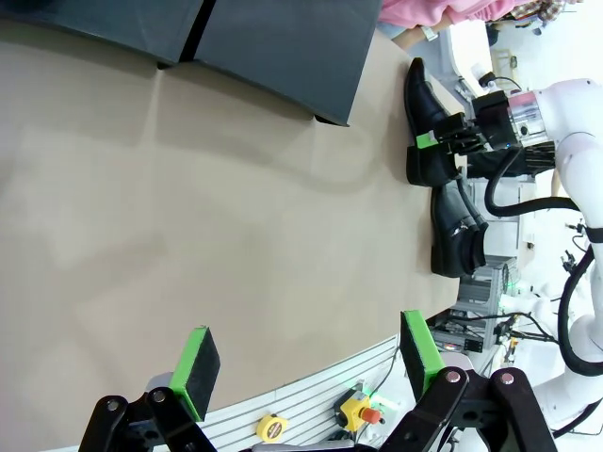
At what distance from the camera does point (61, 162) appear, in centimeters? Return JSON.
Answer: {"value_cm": 23.5}
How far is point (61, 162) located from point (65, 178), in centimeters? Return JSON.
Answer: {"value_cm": 1.4}
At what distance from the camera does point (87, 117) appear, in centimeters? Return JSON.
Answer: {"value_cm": 24.6}
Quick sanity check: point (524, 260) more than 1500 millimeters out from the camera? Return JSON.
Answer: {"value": true}
